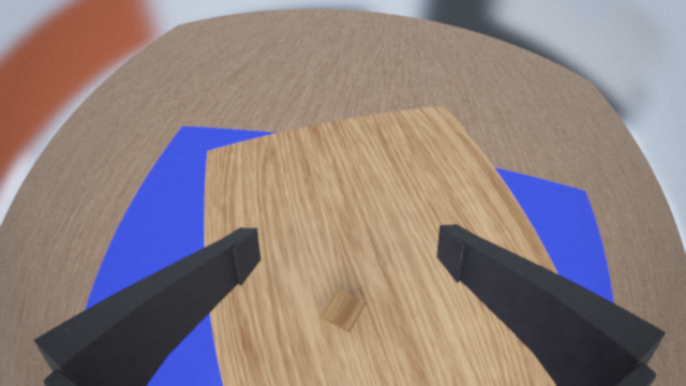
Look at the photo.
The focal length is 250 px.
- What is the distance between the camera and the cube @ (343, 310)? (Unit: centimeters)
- 20.9 cm, roughly.
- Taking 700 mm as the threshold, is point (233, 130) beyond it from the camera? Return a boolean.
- False
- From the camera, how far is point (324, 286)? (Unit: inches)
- About 9.9 in.
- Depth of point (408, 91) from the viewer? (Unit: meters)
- I'd estimate 1.954 m.
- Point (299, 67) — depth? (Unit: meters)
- 2.178 m or so.
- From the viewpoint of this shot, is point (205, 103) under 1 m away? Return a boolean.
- False
